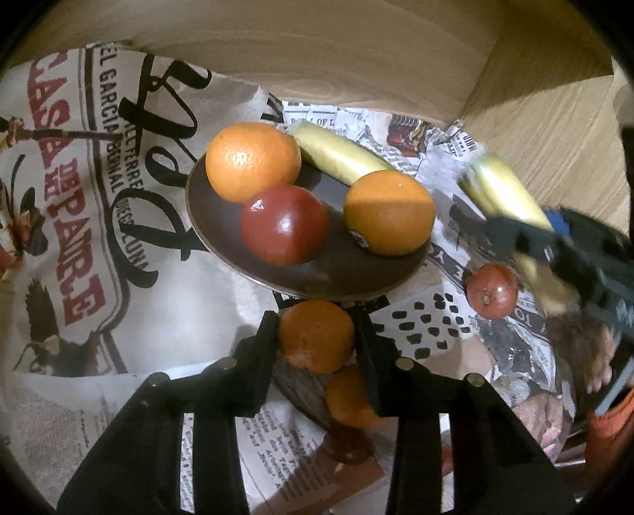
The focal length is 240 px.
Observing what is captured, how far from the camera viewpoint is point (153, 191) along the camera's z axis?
0.166m

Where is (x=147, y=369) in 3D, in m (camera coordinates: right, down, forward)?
(-0.090, 0.061, 0.096)

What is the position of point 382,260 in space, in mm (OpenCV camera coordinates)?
(45, 3, 163)

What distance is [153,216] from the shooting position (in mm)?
147

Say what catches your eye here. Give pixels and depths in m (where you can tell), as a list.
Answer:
- small orange (315, 335): 0.098 m
- red tomato (491, 291): 0.149 m
- dark plate (349, 273): 0.151 m
- wooden side panel (555, 131)
- red apple (283, 226): 0.120 m
- small dark red fruit (347, 446): 0.086 m

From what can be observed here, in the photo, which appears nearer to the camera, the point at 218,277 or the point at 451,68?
the point at 218,277

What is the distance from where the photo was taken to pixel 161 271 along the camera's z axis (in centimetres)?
12.9

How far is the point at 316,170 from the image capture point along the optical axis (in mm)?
216

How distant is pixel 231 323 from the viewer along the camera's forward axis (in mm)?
127

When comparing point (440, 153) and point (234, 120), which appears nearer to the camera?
point (234, 120)

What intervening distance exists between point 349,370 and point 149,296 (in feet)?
0.394

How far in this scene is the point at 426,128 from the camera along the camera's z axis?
1.167 feet

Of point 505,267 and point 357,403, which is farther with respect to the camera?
point 505,267

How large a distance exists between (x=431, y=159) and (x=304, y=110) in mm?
208

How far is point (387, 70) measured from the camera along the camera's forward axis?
0.255m

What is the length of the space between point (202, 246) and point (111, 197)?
109mm

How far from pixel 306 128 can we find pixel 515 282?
0.737 feet

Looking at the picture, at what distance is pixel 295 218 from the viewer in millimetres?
121
